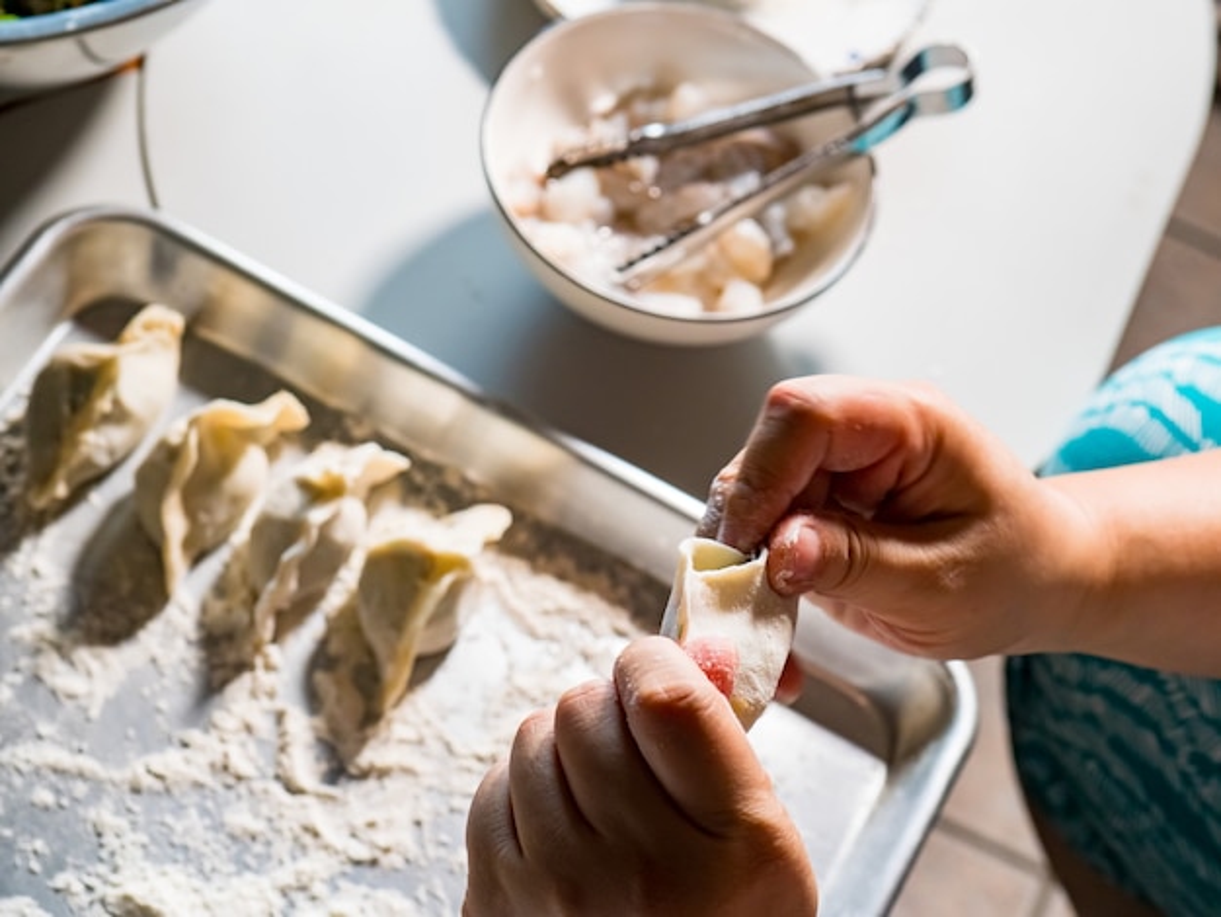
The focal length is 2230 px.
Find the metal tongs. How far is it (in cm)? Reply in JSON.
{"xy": [872, 127], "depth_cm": 82.8}
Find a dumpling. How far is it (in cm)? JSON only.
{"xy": [420, 590], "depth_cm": 76.6}
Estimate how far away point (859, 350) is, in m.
0.857
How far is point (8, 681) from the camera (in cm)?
75.1
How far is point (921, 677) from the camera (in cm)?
78.6
